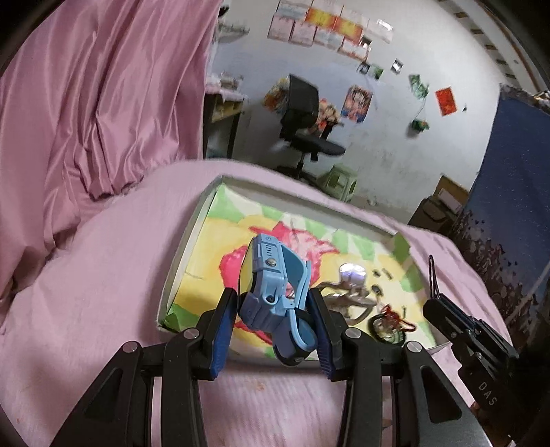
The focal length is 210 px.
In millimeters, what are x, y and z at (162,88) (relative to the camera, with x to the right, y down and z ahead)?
(-425, -586, 584)

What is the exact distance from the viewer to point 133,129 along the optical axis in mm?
519

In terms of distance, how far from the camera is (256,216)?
303 millimetres

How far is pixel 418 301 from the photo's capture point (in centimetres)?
27.0

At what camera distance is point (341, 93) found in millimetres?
1578

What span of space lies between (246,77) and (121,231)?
1.960 meters

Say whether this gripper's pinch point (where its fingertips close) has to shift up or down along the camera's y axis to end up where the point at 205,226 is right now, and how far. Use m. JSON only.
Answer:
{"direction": "up", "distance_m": 0.051}

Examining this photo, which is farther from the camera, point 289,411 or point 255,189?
point 255,189

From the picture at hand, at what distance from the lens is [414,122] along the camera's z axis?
1.639 m

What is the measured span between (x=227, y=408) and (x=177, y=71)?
979 millimetres

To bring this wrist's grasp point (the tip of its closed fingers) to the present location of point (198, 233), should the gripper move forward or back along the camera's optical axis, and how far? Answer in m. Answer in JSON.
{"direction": "forward", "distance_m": 0.099}

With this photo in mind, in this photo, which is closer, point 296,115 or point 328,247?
point 328,247

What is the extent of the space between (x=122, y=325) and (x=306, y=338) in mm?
140

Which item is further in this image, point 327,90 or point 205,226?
point 327,90

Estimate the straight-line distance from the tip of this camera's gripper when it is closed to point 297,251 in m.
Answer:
0.146

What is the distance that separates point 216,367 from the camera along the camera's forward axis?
0.065 metres

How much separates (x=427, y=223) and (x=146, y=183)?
160.8 centimetres

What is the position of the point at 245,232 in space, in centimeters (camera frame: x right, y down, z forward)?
(-3.3, -0.8, 26.4)

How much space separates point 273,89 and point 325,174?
0.996 metres

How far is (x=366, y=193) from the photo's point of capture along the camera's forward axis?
220.6 cm

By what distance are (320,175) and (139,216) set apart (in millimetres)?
2028

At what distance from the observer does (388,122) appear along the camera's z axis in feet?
5.581

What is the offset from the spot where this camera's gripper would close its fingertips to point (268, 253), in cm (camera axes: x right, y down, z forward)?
(-0.1, -2.8, -1.9)

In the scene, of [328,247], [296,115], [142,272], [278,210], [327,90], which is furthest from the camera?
[327,90]

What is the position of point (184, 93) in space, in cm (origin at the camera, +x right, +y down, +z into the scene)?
(-34.4, -57.9, 63.6)

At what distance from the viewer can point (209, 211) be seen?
267 millimetres

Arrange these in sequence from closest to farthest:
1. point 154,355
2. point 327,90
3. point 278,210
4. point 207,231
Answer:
point 154,355
point 207,231
point 278,210
point 327,90
